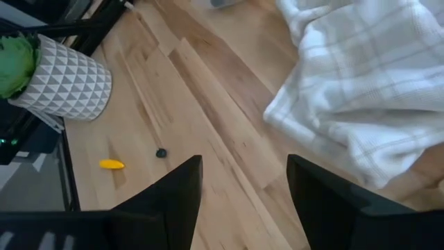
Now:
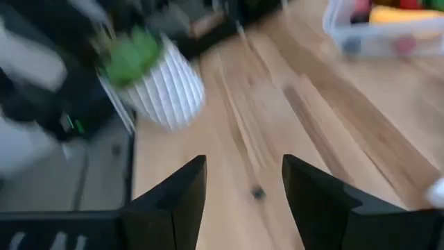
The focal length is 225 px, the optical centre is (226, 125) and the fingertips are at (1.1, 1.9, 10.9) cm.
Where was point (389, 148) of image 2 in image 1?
[244, 85]
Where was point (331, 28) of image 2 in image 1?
out of view
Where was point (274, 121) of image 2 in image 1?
[166, 86]
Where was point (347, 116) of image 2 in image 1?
[215, 66]
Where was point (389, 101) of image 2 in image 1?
[242, 43]
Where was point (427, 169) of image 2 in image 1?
[267, 95]
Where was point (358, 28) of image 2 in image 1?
out of view
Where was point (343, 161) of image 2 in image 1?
[216, 107]
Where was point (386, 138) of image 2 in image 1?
[241, 77]
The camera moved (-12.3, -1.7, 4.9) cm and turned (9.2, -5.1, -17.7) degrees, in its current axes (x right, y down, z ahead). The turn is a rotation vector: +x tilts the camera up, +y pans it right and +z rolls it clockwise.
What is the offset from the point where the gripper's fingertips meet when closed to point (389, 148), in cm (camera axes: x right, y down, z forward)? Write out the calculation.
Match in image 1: (244, 85)
Lens distortion: small
Corrected for the turn = (244, 85) rotated by (-9.2, 5.1, 17.7) degrees = (270, 131)
Parallax in x = 270 - 389 = -119 px
Pixels from centre = 270 - 226 = 44 px
Depth = (focal length * move right - pixels from centre * move ahead) / parallax = (225 * (-12.3) - 44 * 4.9) / (-119) = (-2767.5 - 215.6) / (-119) = -2983.1 / (-119) = 25.1 cm
Right of the camera ≈ 18.4 cm
Down from the camera ≈ 2.6 cm
Offset = (right, down, depth) - fingertips = (18.4, 2.6, 25.1) - (1.1, 1.9, 10.9) = (17.3, 0.7, 14.2) cm
Would closing now pinch that exact spot? no
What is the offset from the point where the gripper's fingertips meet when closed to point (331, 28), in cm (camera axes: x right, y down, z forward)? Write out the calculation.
Match in image 1: out of view, so can't triangulate
Depth by eye ≈ 29.0 cm
Right of the camera ≈ 13.7 cm
Down from the camera ≈ -12.6 cm
Offset = (right, down, depth) - fingertips = (13.7, -12.6, 29.0) - (1.1, 1.9, 10.9) = (12.6, -14.5, 18.1) cm
Would closing now pinch that exact spot? no
